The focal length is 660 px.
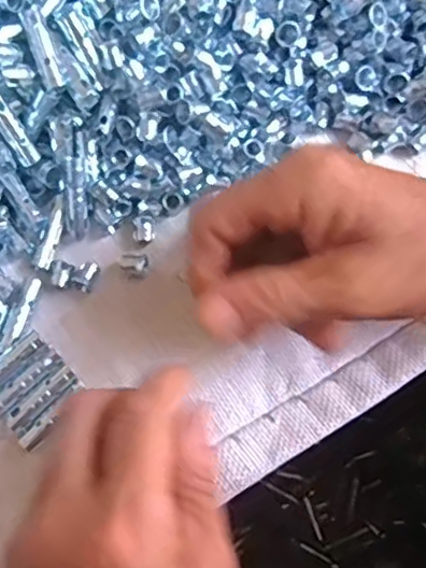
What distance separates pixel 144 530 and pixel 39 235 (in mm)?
165

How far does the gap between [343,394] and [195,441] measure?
98 millimetres

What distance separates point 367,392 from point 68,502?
156 millimetres

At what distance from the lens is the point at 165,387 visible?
22.9 centimetres

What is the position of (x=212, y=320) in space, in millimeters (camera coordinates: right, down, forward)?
(-2, 14, 255)

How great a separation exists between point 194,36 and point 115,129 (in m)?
0.057

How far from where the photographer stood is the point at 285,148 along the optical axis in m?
0.340

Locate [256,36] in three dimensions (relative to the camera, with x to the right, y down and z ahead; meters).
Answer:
(0.019, -0.117, 0.320)

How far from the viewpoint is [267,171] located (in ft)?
0.817

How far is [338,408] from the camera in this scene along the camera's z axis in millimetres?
310

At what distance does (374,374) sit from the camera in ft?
1.034

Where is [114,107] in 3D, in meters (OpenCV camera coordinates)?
(-0.048, -0.085, 0.315)

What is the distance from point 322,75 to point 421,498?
0.491m

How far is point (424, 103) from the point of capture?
34.5 cm

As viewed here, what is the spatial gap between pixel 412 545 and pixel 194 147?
490 millimetres

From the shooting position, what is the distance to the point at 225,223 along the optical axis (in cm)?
25.6

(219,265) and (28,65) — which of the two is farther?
(28,65)

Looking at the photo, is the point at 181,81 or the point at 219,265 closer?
the point at 219,265

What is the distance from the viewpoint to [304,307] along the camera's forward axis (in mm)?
247

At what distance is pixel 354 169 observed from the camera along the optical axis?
9.66 inches

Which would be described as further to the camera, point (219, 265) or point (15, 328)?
point (15, 328)
